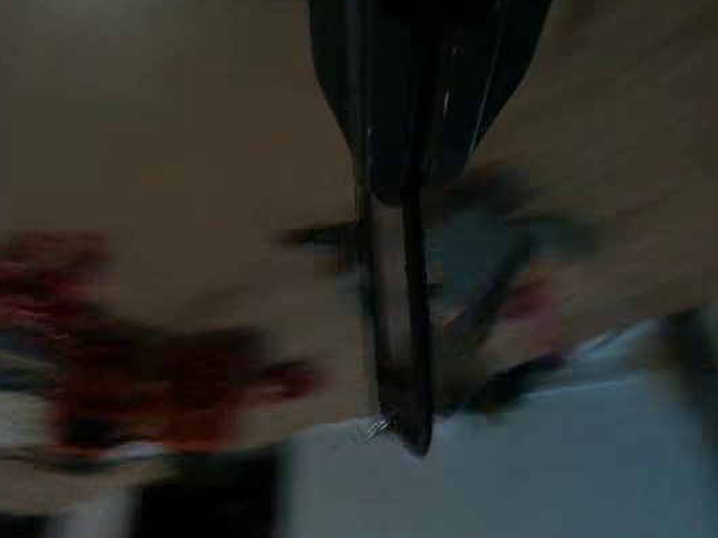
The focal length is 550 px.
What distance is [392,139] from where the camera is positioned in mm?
73

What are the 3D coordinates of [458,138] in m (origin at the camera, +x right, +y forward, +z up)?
(0.014, 0.074, 0.018)

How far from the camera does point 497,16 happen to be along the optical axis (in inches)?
2.39

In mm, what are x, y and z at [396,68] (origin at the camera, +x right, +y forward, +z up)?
(4, 64, 24)

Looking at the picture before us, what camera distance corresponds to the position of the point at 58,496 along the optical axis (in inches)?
33.87

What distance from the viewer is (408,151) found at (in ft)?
0.25

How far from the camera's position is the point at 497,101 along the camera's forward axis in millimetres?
70

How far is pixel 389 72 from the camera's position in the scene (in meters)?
0.06

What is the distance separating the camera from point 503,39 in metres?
0.06

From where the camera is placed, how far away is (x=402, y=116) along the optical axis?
7.0cm

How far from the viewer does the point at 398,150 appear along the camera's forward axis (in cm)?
7.5

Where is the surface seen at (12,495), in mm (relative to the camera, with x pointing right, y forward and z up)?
(-527, 843, -343)
